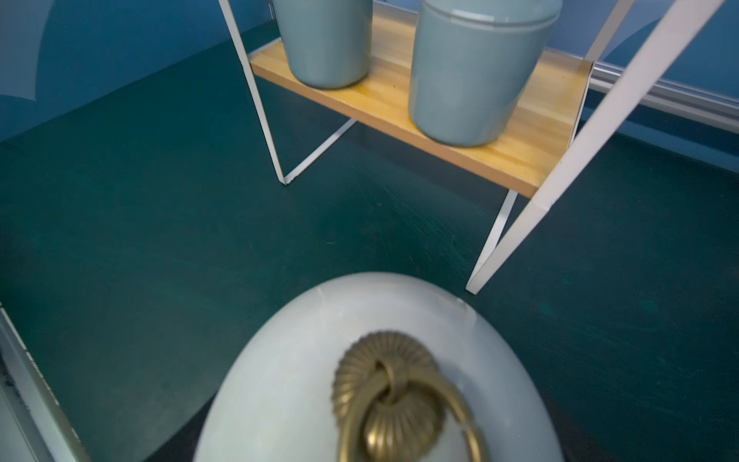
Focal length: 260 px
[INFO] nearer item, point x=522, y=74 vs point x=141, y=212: Point x=522, y=74
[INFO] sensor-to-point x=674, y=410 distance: 24.2 cm
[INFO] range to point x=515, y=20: 13.5 cm
